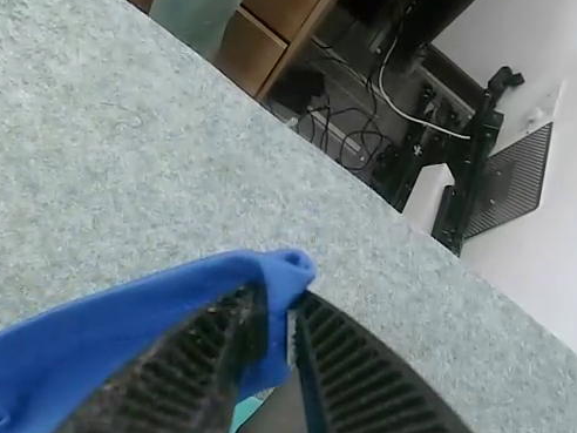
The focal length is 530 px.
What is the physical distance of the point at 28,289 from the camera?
290 mm

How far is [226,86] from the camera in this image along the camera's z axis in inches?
15.47

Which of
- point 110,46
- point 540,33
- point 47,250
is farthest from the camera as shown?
point 540,33

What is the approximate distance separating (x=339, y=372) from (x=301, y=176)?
29.7 cm

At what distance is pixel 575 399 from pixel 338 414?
0.408 m

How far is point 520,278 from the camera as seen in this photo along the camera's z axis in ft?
2.806

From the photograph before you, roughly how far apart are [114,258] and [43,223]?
4.3 cm

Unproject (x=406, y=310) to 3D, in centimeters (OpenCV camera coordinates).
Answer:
(8.5, 6.8, 38.4)

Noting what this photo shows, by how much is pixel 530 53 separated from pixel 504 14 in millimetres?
153

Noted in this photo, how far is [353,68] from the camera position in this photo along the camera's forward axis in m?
1.435

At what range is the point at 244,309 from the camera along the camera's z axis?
11.8cm

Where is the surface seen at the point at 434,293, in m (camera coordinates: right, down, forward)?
(0.110, 0.058, 0.399)

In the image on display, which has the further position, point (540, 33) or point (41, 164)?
point (540, 33)

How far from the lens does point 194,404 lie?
0.298 feet

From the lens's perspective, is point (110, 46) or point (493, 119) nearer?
point (110, 46)

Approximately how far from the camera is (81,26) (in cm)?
36.2

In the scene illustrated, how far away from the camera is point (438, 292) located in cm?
40.1

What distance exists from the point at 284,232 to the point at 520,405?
21.9cm

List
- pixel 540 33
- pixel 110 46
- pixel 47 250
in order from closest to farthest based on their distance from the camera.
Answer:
pixel 47 250 → pixel 110 46 → pixel 540 33

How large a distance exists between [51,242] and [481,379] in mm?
305

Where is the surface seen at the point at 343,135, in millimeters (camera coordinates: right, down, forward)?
(138, -204, 1337)

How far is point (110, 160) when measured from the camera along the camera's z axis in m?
0.335

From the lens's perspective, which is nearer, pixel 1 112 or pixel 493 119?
pixel 1 112
